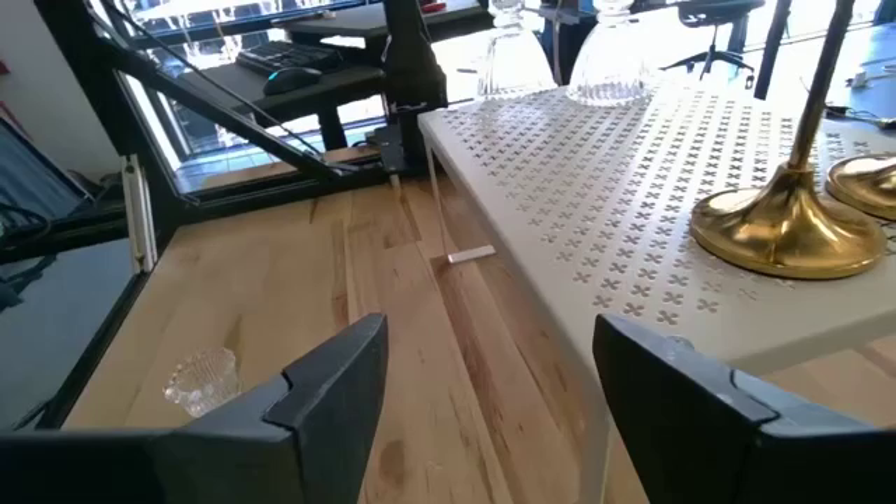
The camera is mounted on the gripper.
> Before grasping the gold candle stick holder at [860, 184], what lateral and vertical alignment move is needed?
Right: 17.7 cm, up: 1.2 cm
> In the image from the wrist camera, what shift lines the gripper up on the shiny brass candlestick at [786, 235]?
Right: 11.6 cm, up: 0.1 cm
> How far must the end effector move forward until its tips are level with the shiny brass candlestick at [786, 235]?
Approximately 6.9 cm
